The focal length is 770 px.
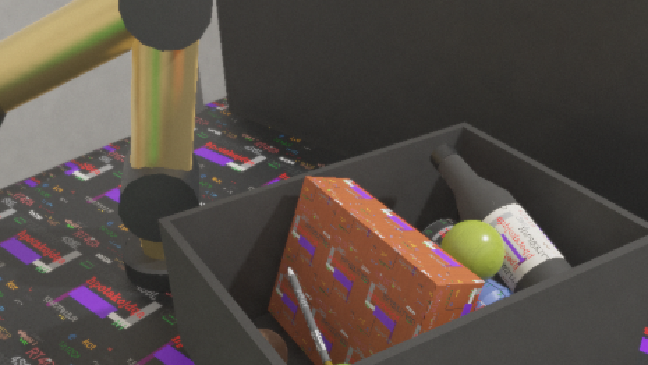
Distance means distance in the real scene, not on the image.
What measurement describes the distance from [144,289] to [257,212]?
0.220 metres

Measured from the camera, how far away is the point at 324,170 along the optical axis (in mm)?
870

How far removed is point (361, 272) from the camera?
74.8cm

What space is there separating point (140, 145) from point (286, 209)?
0.188 meters

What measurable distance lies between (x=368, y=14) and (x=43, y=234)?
0.573 meters

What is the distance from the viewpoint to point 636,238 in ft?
2.498

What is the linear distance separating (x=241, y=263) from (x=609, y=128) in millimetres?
488

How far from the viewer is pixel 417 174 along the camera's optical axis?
0.946m

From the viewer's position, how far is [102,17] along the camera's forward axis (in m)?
0.828

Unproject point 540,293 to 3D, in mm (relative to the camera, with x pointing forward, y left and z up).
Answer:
(669, -187, -96)

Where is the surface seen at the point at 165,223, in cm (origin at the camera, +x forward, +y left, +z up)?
(78.5, 16.3, -4.2)

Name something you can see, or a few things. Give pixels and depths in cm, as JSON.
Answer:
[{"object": "box", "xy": [364, 275], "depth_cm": 74.4}]

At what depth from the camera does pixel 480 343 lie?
2.150 ft

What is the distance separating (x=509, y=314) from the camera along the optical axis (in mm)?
659

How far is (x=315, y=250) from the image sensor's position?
81.4 cm
